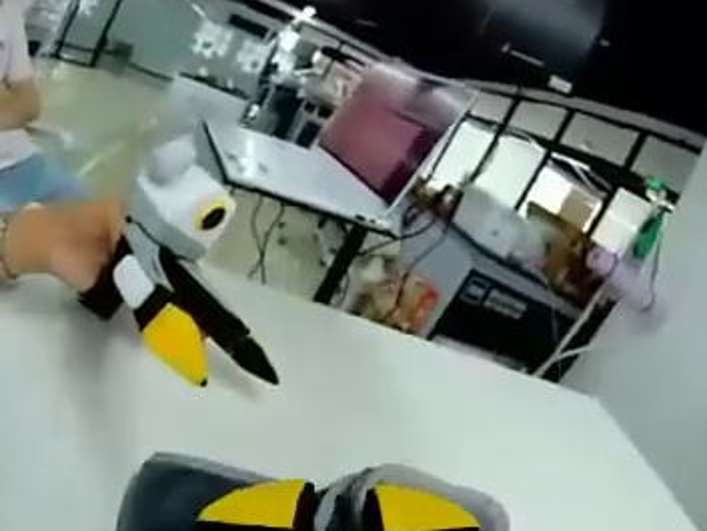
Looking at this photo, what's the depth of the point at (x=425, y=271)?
The point at (x=425, y=271) has a depth from the camera of 232.9 centimetres.

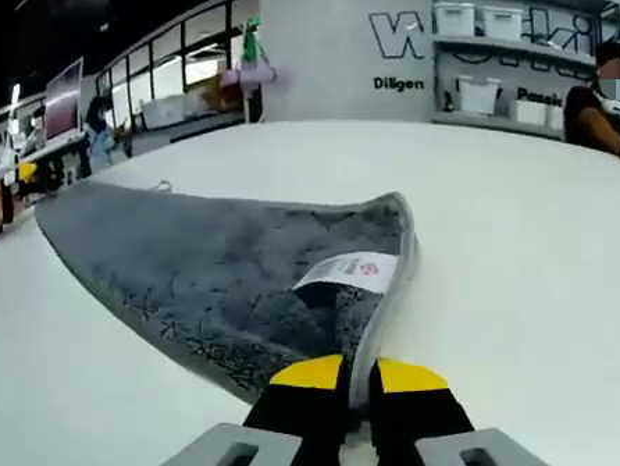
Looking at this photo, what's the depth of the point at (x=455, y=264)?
The point at (x=455, y=264) has a depth from the camera of 18.1 centimetres.

